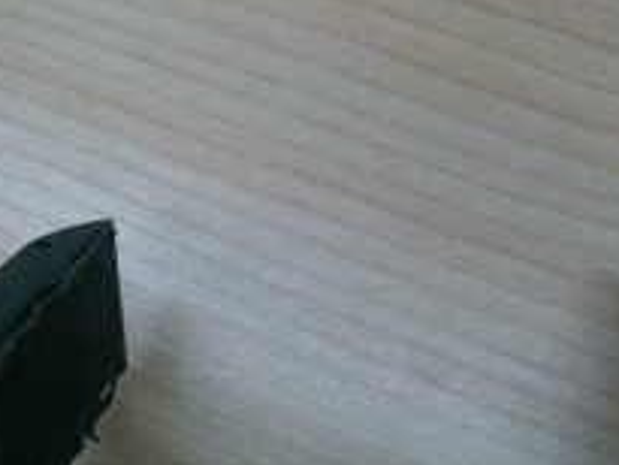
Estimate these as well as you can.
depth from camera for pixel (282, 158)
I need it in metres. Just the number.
0.118
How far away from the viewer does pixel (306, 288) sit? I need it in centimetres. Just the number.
10.8
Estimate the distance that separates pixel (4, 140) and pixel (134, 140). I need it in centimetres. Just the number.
2.5
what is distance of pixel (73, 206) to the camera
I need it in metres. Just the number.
0.117
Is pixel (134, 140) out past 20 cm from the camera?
no
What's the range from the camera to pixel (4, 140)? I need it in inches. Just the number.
4.9
